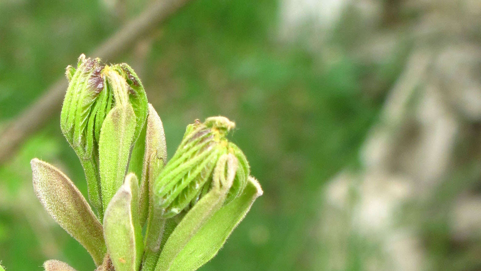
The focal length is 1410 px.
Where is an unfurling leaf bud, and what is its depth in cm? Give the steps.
Location: (103, 123)
Edge pixels: (98, 61), (100, 217)
Size in pixels = sqrt((100 - 98)**2 + (217 - 61)**2) = 156 px
Real size ~ 2.9 cm
Distance from the camera = focal length * real size / size in pixels = 1410 * 2.9 / 156 = 26.2 cm
